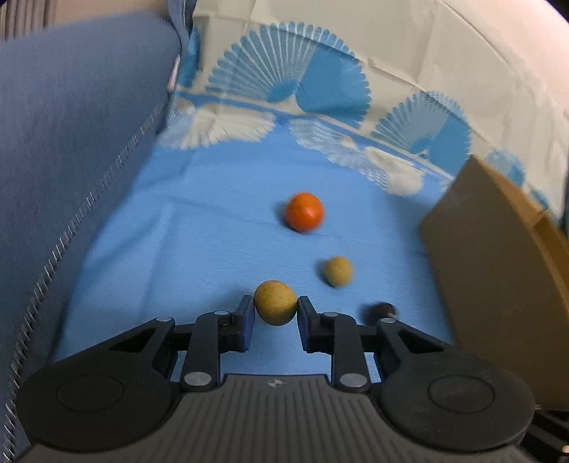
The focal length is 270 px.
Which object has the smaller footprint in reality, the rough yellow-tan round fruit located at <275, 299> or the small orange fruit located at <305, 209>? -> rough yellow-tan round fruit
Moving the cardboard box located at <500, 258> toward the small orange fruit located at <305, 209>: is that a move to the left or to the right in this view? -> left
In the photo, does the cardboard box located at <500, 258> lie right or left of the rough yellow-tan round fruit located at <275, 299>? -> right
